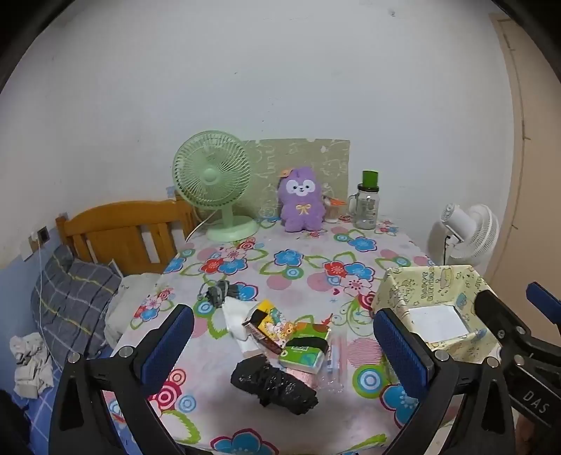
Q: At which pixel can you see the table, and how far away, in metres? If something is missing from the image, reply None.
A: (316, 259), 0.526 m
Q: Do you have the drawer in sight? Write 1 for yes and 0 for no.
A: 0
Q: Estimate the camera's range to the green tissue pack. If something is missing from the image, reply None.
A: From the viewpoint of this photo, the green tissue pack is 0.246 m away.
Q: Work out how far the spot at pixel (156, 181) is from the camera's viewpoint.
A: The spot at pixel (156, 181) sits 0.710 m from the camera.
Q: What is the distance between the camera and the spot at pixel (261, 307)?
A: Relative to the camera, the spot at pixel (261, 307) sits at a depth of 0.297 m.
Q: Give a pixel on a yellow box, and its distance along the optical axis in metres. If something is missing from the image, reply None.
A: (426, 291), 0.311 m
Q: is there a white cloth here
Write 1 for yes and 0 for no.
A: 1
